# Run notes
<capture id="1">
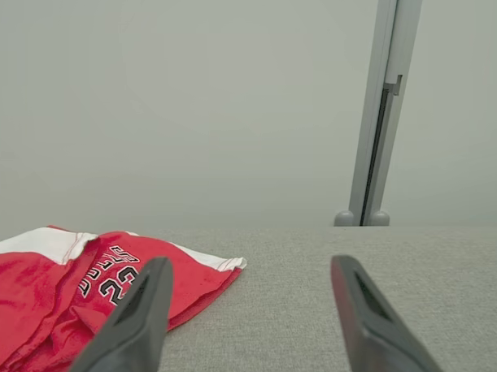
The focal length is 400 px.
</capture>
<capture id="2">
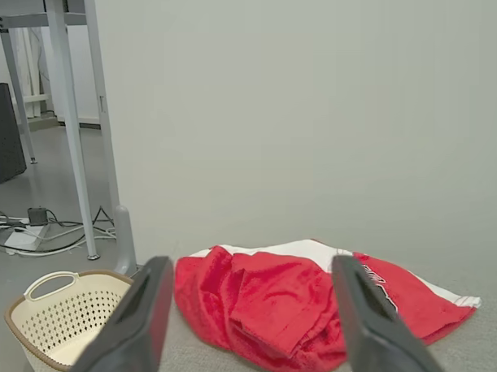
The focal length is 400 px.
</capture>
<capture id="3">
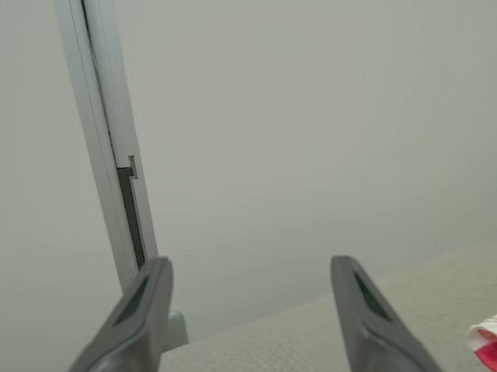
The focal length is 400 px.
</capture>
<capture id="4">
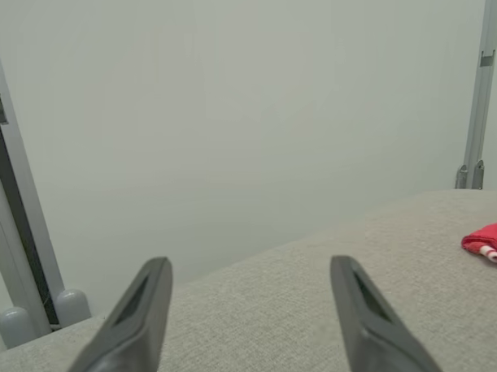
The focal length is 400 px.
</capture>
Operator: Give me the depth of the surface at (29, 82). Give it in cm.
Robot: 49.4 cm
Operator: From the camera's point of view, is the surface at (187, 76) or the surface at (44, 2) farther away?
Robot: the surface at (187, 76)
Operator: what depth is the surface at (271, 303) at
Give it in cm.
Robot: 26.0 cm
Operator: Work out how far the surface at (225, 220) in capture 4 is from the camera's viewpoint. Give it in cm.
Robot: 68.9 cm
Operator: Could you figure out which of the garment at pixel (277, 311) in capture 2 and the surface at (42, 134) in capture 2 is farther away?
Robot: the surface at (42, 134) in capture 2
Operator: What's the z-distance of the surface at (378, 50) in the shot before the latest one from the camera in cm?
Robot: 76.4 cm
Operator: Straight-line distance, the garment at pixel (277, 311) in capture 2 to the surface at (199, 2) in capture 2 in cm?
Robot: 68.7 cm
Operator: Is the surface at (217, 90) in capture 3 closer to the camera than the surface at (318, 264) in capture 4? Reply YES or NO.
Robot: NO
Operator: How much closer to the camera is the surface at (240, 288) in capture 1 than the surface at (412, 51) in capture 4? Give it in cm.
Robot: 50.8 cm
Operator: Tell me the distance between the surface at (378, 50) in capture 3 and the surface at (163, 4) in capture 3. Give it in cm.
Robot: 39.5 cm
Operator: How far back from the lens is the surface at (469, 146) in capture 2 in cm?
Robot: 72.2 cm
